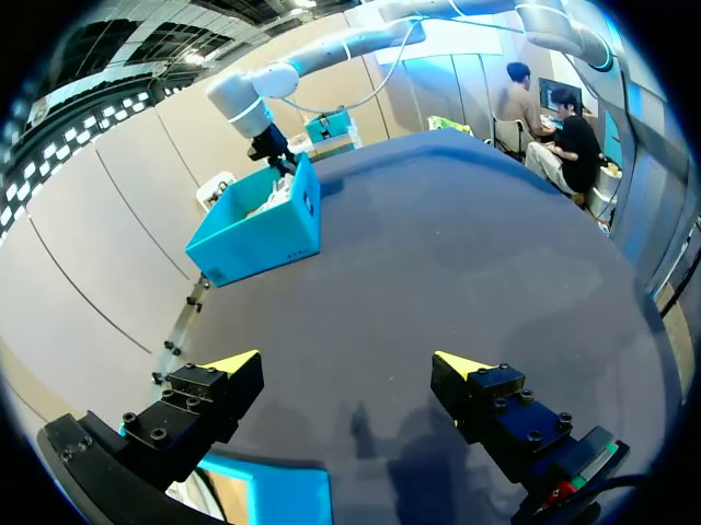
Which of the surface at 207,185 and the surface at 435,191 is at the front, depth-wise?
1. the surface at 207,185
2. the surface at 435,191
2.

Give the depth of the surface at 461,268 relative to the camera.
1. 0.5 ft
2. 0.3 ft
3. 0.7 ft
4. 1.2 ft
4.

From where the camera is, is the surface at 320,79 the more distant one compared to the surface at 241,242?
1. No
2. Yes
2.

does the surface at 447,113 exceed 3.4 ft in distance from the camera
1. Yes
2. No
1.

